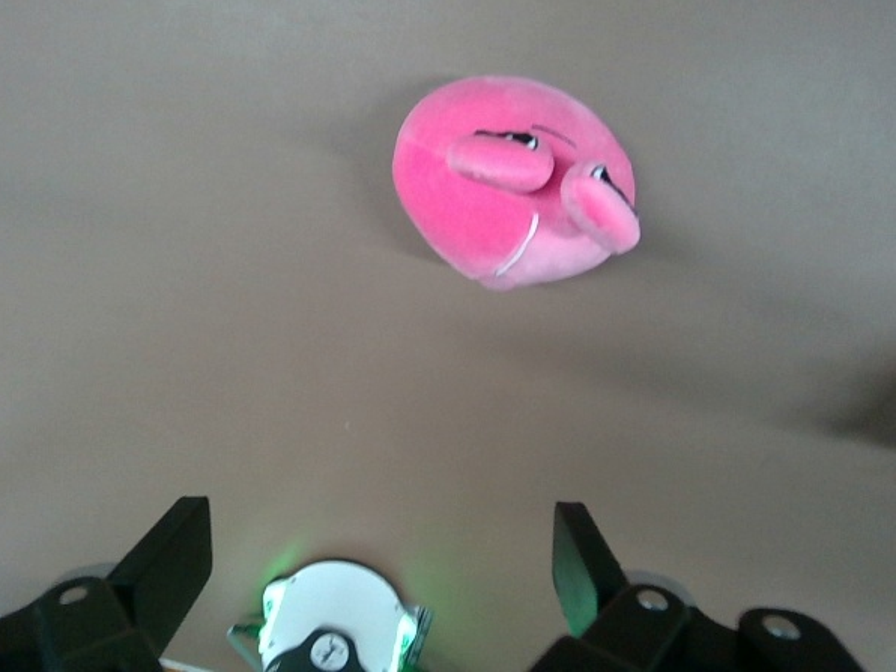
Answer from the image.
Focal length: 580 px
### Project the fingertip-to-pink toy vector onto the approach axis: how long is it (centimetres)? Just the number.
17.5

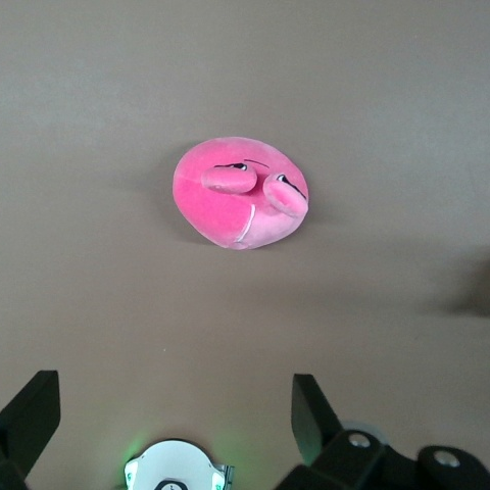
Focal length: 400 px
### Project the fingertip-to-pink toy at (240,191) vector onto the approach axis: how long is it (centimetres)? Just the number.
28.7

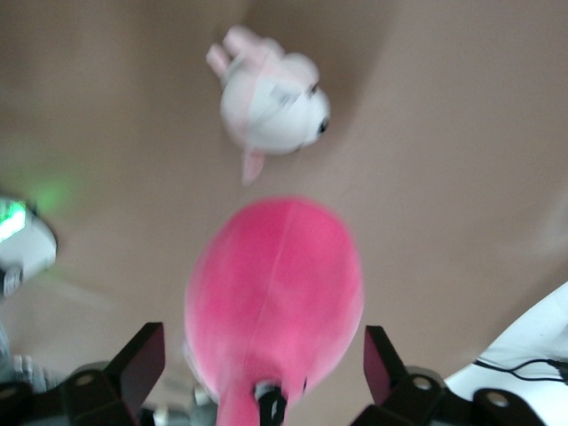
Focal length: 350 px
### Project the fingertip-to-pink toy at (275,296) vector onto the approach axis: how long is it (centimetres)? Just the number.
6.9

